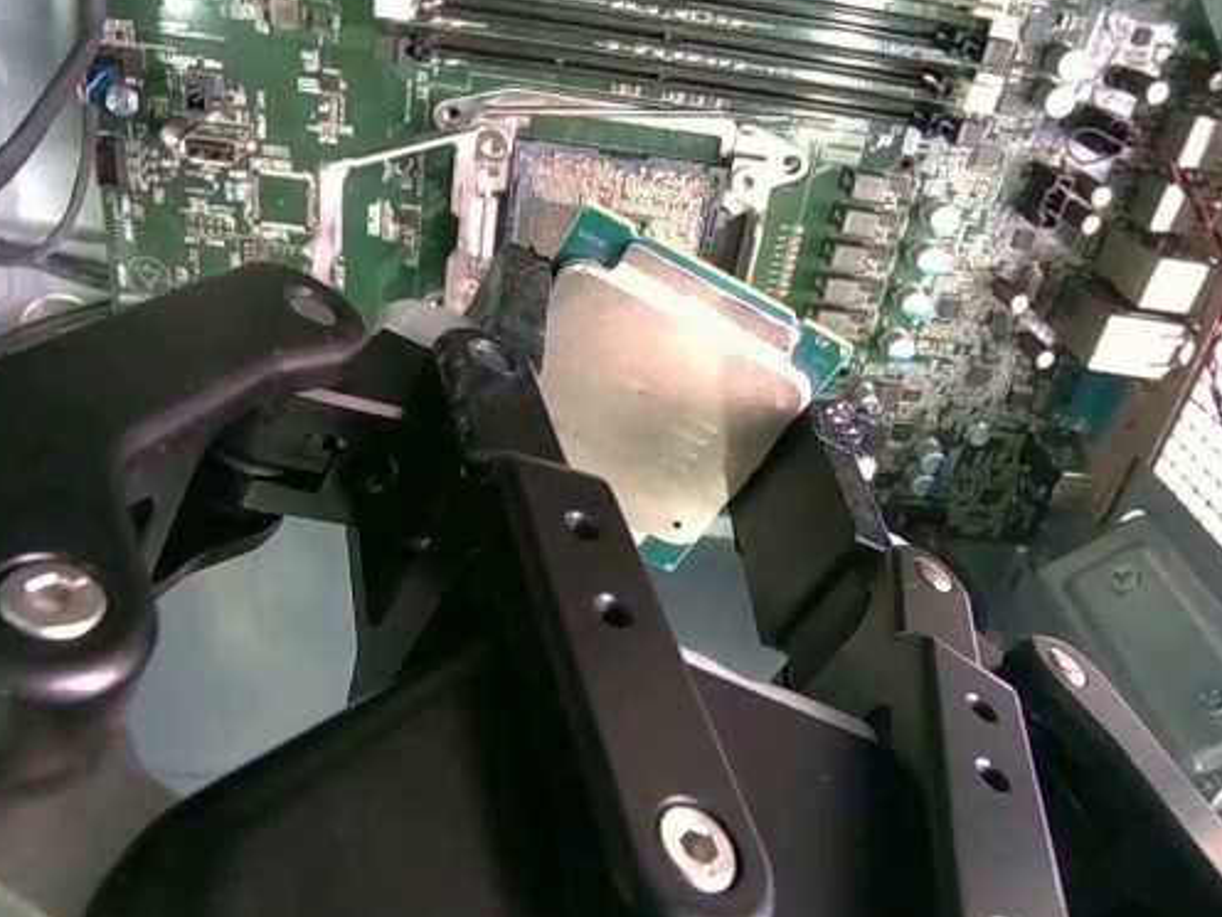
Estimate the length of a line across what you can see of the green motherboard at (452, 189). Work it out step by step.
True size ≈ 25.9 cm
Edges: (104, 189), (1023, 189)
Apparent size = 1023 - 104 = 919 px
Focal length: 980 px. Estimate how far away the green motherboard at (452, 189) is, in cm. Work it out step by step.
Distance = focal length * true size / apparent size = 980 * 25.9 / 919 = 27.6 cm
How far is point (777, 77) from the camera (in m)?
0.257
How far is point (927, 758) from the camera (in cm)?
8.4
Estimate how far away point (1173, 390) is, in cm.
27.4
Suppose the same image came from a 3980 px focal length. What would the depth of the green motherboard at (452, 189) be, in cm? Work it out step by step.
Distance = focal length * true size / apparent size = 3980 * 25.9 / 919 = 112.2 cm
